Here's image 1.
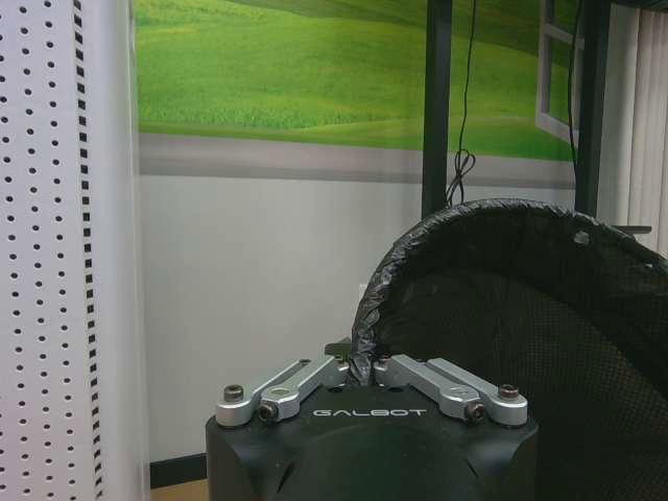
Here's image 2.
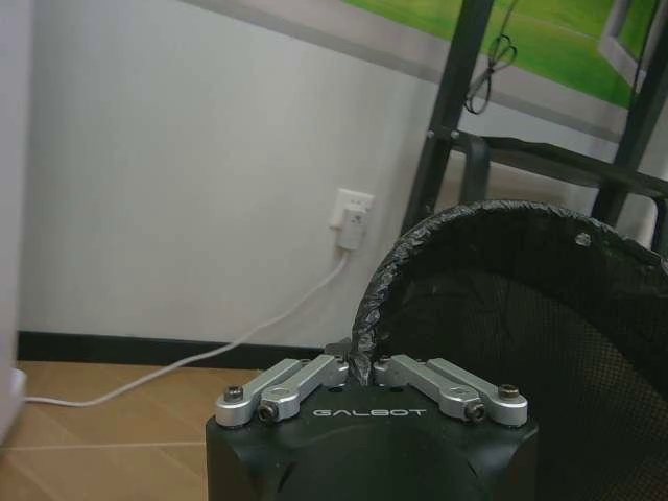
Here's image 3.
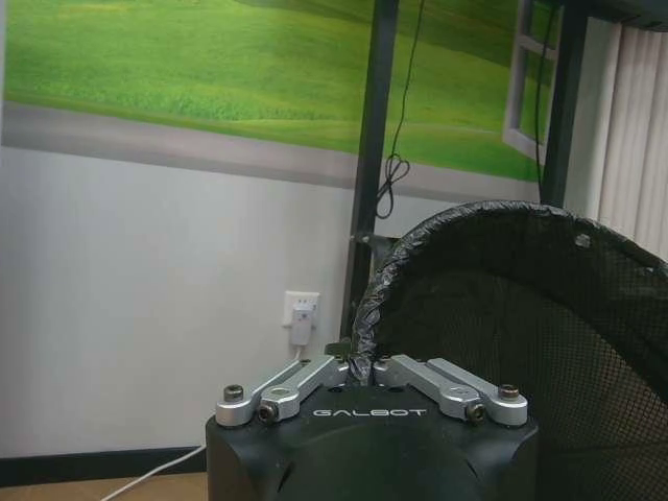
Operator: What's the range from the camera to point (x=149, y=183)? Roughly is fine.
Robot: 34 inches
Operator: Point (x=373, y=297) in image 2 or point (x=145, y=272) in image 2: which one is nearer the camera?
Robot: point (x=373, y=297) in image 2
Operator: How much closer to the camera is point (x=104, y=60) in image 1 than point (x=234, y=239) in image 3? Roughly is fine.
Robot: 22 inches
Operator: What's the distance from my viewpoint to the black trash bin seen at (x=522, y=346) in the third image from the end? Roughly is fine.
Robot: 11 inches
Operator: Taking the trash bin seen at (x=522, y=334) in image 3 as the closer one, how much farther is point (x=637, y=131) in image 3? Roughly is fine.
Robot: 31 inches
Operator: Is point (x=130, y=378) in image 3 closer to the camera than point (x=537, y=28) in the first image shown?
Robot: yes
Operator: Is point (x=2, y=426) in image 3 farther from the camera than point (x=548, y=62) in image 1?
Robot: no
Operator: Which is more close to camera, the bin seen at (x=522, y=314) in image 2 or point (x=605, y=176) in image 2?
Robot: the bin seen at (x=522, y=314) in image 2
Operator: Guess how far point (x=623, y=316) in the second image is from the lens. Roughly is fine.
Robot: 9 inches
